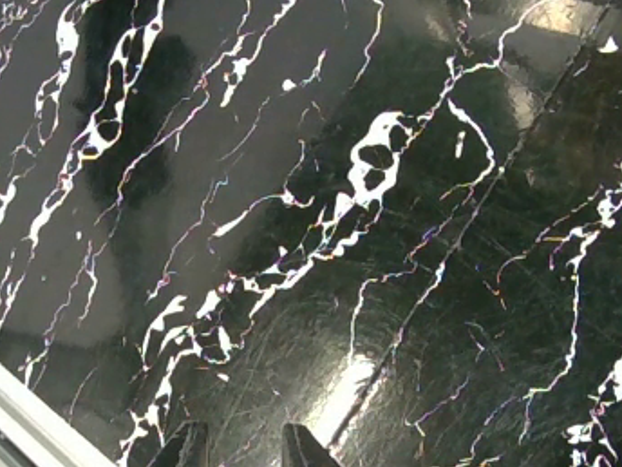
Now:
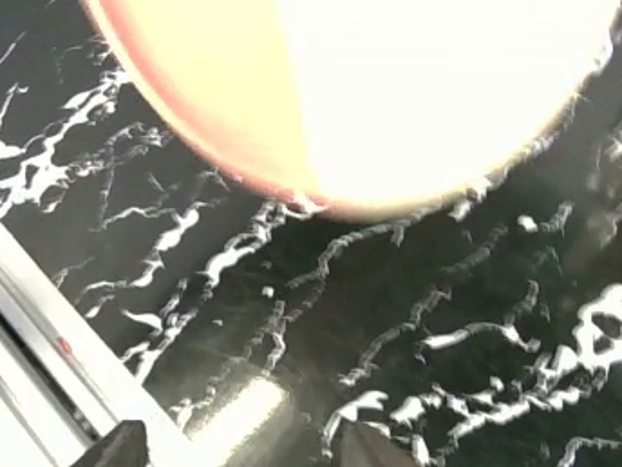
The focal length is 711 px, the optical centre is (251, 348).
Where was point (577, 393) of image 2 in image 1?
[356, 235]
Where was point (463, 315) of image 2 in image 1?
[244, 197]
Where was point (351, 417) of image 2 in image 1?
[159, 327]
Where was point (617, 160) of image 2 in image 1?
out of view
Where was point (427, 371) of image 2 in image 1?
[218, 262]
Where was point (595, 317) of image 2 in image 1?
[363, 153]
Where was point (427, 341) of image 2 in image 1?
[216, 233]
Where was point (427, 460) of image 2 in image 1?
[230, 347]
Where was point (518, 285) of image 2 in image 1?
[288, 149]
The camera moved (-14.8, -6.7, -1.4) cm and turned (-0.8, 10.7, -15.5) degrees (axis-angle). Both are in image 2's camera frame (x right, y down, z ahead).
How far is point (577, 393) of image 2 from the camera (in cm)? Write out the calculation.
Same point in image 1: (356, 235)
Lens distortion: small
With the camera's turn undone = (356, 235) rotated by (0.8, -10.7, 15.5) degrees = (251, 241)
Shift in x = 251 - 577 = -326 px
Pixels from centre = 251 - 251 = 0 px
Depth = (focal length * move right - pixels from centre * move ahead) / shift = (711 * (-14.8) - 0 * (-1.4)) / (-326) = (-10522.8 - 0) / (-326) = -10522.8 / (-326) = 32.3 cm
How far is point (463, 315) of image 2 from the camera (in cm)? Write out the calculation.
Same point in image 1: (244, 197)
Lens distortion: small
With the camera's turn undone = (244, 197) rotated by (0.8, -10.7, 15.5) degrees = (154, 170)
Shift in x = 154 - 463 = -309 px
Pixels from centre = 154 - 251 = -97 px
Depth = (focal length * move right - pixels from centre * move ahead) / shift = (711 * (-14.8) - (-97) * (-1.4)) / (-309) = (-10522.8 - 135.8) / (-309) = -10658.6 / (-309) = 34.5 cm
